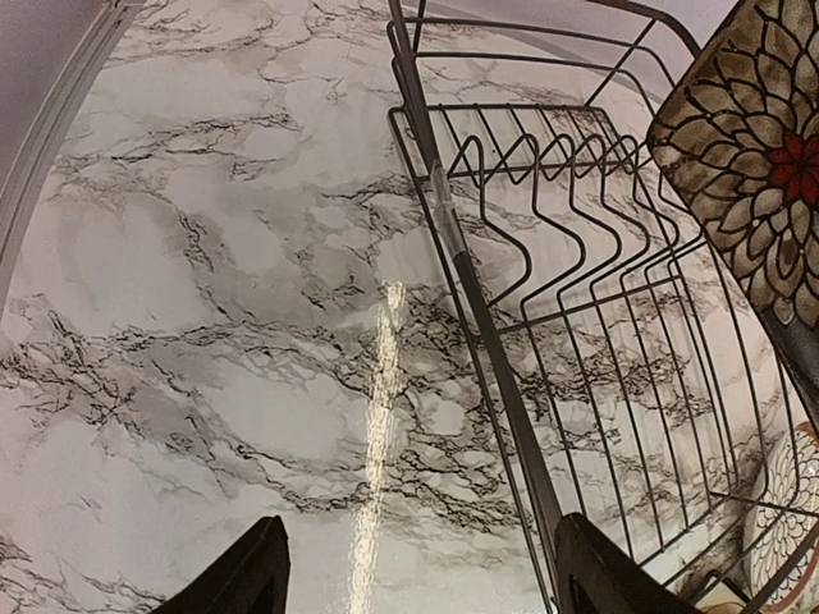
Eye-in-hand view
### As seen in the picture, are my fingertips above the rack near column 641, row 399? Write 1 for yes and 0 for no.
0

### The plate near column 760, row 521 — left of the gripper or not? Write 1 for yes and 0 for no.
0

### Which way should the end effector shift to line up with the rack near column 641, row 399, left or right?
right

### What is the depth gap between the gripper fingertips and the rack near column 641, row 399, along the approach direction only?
7.1 in

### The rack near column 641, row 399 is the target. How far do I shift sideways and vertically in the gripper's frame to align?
right by 6.6 in and down by 3.6 in

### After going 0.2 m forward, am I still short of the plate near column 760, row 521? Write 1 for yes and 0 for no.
0

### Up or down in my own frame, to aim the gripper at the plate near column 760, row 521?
down

